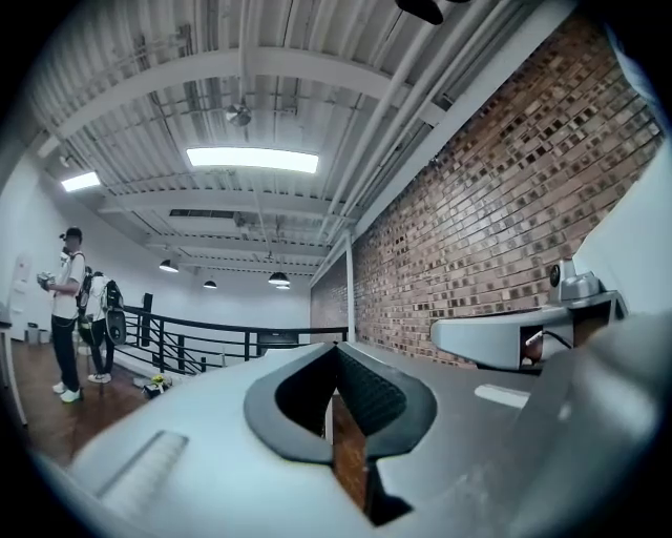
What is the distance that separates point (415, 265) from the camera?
4.297 ft

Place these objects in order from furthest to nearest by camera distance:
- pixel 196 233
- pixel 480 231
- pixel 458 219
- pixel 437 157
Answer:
pixel 196 233
pixel 437 157
pixel 458 219
pixel 480 231

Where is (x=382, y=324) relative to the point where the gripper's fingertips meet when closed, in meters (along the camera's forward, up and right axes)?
(1.601, -0.601, 0.533)

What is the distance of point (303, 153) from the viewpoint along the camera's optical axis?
1.111m

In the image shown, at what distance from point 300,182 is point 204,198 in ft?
5.192

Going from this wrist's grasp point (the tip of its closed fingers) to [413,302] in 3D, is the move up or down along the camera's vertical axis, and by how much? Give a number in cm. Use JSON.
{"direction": "down", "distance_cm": 25.7}

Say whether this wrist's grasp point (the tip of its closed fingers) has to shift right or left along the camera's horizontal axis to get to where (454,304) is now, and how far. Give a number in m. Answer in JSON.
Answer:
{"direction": "right", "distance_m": 0.790}

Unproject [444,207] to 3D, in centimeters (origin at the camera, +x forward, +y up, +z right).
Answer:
(101.2, 44.5, 81.9)

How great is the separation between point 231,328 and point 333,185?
2.567m

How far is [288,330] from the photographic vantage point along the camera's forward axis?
2.126 m

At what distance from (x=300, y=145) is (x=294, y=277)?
5226 millimetres

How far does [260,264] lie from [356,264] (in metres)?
4.284

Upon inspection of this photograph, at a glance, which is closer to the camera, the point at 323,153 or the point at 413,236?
the point at 413,236

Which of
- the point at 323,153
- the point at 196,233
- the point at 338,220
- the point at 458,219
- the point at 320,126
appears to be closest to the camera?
the point at 458,219

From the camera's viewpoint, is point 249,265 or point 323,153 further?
point 249,265

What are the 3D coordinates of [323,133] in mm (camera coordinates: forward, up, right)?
(1463, 1481, -126)

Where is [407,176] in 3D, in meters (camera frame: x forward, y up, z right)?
(1.413, 0.930, 0.743)

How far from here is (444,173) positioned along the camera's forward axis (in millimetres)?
984

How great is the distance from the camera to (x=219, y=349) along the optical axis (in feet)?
17.463

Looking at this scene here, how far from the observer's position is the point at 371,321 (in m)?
1.971

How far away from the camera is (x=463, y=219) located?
2.842ft

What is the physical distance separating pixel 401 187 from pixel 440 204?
1.964 feet

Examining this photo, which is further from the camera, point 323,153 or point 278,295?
point 278,295

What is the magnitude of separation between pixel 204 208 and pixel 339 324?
3.264m

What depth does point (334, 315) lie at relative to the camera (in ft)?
11.802

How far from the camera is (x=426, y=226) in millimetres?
1195

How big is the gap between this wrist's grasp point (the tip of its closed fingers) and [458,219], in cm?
121.6
